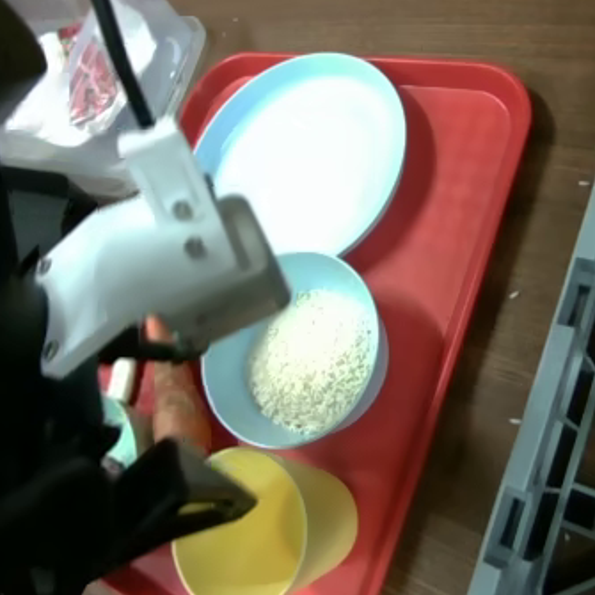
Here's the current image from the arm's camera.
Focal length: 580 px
Question: What's the approach-axis offset to the yellow cup near column 258, row 537 from the fingertips?
Answer: 16.4 cm

Question: Tell me the gap between the fingertips and the red tray near column 489, row 137.
Answer: 32.3 cm

Question: The yellow cup near column 258, row 537, left or right of the fingertips, and how much?
Answer: left by 6.8 cm

